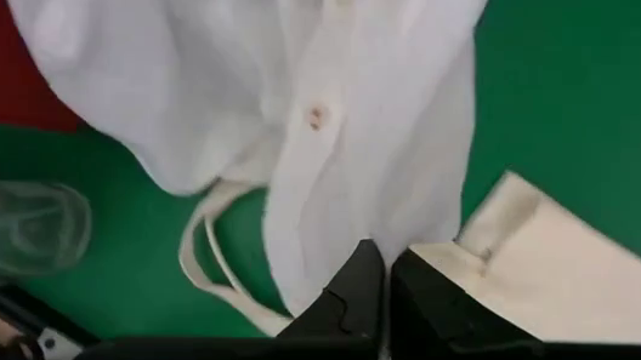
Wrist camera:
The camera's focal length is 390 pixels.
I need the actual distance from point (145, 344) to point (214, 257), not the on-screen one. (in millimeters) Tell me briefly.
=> The 3D distance between point (145, 344) and point (214, 257) comes to 326mm.
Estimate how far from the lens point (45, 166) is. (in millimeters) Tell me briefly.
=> The range from the camera to point (45, 166) is 359mm.
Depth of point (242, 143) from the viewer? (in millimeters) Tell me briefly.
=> The z-distance from the camera to point (242, 143) is 317mm.
